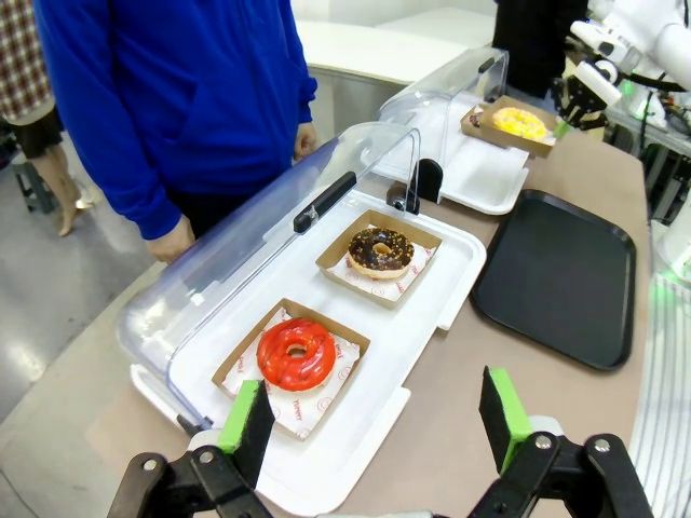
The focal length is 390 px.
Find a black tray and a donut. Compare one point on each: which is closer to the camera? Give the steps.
Black tray: at (557, 277), depth ≈ 55.8 cm
Donut: at (296, 351), depth ≈ 45.3 cm
Comparison: 45.3 < 55.8
Closer to the camera: donut
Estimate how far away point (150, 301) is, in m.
0.33
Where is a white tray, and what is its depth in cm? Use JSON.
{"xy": [486, 173], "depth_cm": 73.7}
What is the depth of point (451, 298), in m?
0.51
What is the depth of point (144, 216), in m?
0.50
